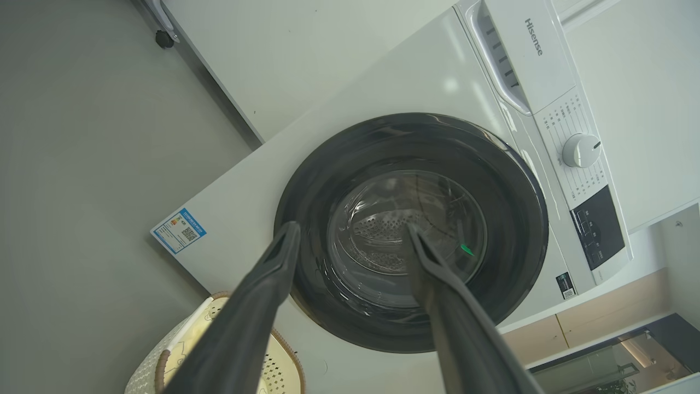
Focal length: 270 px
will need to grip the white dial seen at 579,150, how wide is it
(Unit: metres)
0.062 metres
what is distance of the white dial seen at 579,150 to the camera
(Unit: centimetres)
42.3 centimetres
